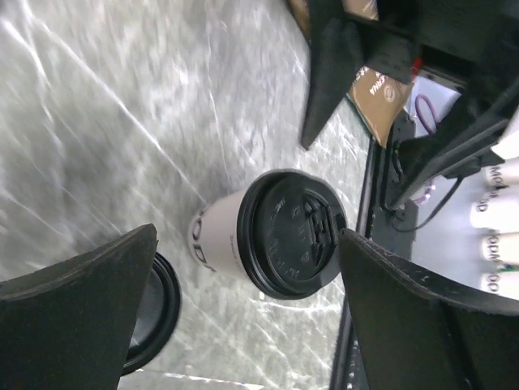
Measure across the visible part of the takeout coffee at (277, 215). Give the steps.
Actual size ≈ 7.8 cm
Edge pixels: (250, 280), (297, 171)
Size in the image = sqrt((297 - 250)^2 + (280 - 171)^2) = 119 px
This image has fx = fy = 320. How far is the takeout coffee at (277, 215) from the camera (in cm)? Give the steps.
Depth = focal length * actual size / size in the image = 320 * 7.8 / 119 = 21.0 cm
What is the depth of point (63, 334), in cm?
8.0
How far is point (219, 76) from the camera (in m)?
0.33
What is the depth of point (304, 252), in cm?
21.0
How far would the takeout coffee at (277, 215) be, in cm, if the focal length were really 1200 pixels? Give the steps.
Depth = focal length * actual size / size in the image = 1200 * 7.8 / 119 = 78.7 cm
